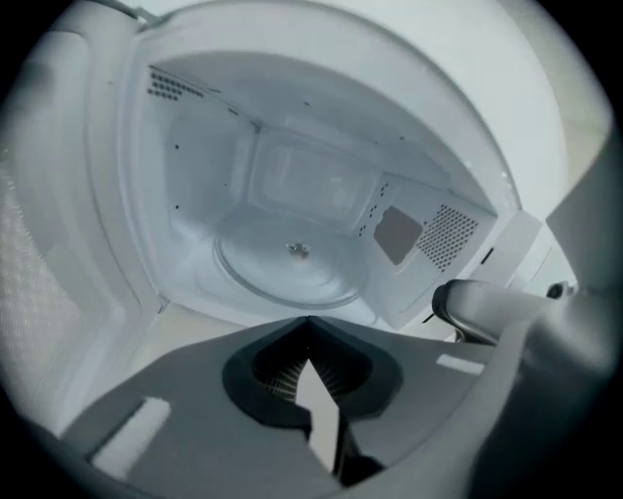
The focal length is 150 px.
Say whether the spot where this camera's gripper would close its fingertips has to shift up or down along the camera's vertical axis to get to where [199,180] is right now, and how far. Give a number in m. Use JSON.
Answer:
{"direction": "up", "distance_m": 0.137}

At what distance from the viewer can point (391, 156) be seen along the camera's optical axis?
18.4cm

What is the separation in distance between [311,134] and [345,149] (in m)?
0.07

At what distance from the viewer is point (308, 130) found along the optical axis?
20.8 cm

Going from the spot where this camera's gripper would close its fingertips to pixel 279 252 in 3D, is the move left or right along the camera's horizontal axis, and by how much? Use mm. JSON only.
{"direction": "left", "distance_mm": 56}

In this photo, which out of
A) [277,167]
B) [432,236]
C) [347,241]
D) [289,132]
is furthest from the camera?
[347,241]

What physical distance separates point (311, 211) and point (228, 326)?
280mm

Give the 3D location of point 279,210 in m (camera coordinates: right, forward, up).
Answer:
(-0.070, 0.333, 0.086)

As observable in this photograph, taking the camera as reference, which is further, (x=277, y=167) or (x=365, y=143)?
(x=277, y=167)

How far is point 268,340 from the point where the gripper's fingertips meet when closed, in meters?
0.05

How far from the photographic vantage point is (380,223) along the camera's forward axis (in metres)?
0.27

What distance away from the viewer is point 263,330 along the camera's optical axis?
0.268 ft

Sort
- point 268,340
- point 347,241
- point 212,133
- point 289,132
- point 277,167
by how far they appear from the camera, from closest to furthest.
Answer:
1. point 268,340
2. point 212,133
3. point 289,132
4. point 277,167
5. point 347,241

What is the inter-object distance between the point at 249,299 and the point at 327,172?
0.912 feet

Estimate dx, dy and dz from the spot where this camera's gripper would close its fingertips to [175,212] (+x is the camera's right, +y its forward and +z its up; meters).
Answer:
(-0.151, 0.012, 0.090)

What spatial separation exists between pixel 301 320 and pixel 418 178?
0.25 metres

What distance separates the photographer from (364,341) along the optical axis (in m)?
0.07

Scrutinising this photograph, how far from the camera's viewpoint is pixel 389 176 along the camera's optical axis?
10.32 inches

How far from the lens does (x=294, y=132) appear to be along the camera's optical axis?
229 millimetres

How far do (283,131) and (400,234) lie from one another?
27.8 cm

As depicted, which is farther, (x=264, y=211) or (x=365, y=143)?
(x=264, y=211)

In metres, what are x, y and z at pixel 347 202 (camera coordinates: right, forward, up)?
(0.086, 0.327, 0.104)

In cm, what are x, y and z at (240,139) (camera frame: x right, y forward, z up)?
(-11.4, 19.8, 17.8)

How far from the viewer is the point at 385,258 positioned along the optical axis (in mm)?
234

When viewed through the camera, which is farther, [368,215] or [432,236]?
[368,215]

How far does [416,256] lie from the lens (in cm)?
17.7

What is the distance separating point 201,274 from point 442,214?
0.970ft
